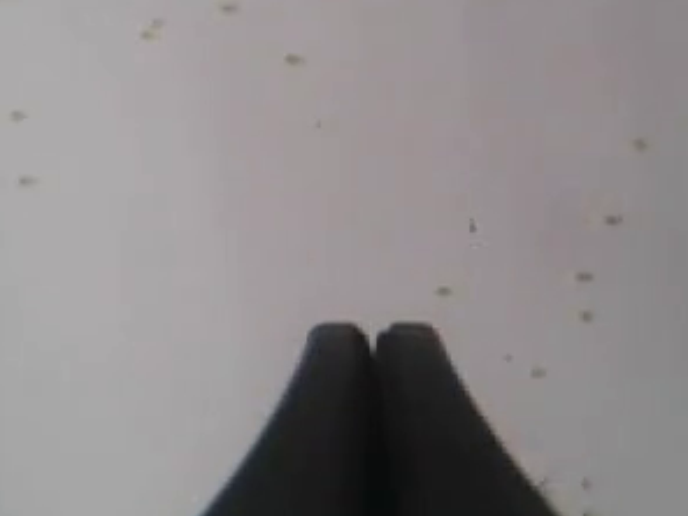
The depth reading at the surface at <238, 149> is 18.5 centimetres.
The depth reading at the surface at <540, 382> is 19.3 centimetres.
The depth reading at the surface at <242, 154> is 18.5 centimetres.
